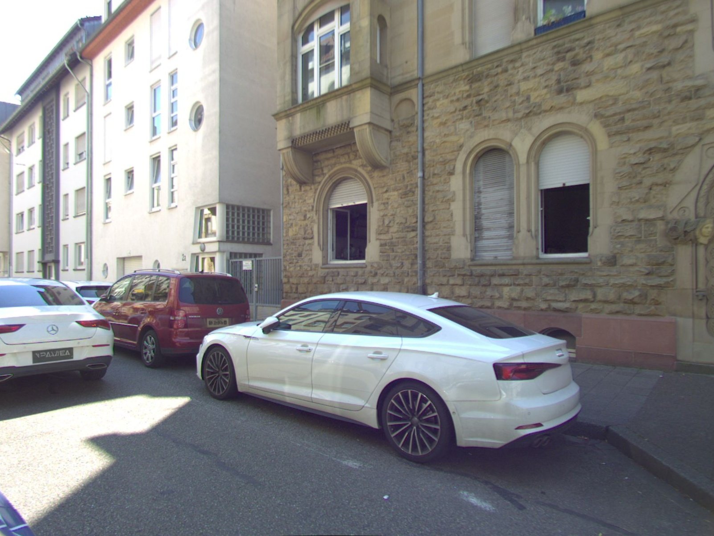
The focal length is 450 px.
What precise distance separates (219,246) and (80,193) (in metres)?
14.0

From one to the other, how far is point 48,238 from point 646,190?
30194 millimetres

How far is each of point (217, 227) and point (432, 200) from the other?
10.4m

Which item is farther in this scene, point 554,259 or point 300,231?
point 300,231

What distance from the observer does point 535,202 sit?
7.81 m

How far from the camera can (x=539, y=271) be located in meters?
7.78

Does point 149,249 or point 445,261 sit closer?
point 445,261

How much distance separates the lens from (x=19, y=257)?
31.5 m

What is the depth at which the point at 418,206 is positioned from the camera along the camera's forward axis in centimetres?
920

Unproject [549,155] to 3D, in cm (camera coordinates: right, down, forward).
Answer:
(329, -188, 780)

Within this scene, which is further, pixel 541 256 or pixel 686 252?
pixel 541 256

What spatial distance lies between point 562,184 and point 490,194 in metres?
1.26

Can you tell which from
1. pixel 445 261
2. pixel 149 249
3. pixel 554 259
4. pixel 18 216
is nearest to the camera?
pixel 554 259

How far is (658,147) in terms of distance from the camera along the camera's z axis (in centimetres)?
661

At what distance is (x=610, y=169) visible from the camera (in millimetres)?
7051

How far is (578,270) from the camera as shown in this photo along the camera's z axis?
288 inches

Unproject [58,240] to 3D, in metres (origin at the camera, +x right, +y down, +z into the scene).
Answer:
(-17.28, -1.57, 24.97)

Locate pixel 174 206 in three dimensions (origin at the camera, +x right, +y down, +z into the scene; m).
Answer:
(-6.70, -2.20, 16.03)

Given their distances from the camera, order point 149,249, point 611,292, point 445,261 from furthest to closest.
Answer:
point 149,249 → point 445,261 → point 611,292

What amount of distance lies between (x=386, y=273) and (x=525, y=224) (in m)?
3.10

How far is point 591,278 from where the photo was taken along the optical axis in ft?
23.4

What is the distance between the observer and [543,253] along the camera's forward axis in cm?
789

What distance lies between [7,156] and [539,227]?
4067cm
